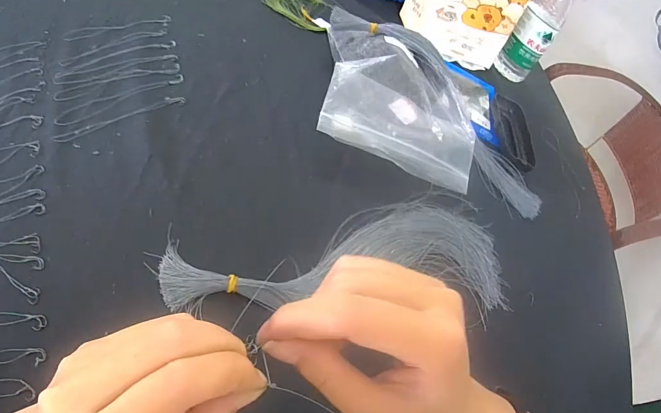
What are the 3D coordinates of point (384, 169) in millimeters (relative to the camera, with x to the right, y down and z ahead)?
(54, -36, 388)

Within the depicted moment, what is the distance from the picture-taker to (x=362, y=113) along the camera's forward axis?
14.43 inches

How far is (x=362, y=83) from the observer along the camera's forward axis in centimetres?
37.1

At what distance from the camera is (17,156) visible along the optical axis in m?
0.271

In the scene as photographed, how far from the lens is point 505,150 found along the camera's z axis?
1.480ft

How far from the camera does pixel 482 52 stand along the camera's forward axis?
0.513 m

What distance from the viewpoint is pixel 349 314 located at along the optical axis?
0.135m

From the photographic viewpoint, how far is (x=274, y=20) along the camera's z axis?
45.5 centimetres

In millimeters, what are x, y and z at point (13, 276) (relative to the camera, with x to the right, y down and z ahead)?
(-234, 48, 224)

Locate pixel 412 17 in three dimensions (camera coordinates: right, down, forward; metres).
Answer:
(0.127, -0.262, 0.503)

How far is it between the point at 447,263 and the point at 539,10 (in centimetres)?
39.4

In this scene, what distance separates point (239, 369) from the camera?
0.116 metres

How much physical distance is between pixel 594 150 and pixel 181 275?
117.5 cm

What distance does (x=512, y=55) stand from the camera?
52.3cm
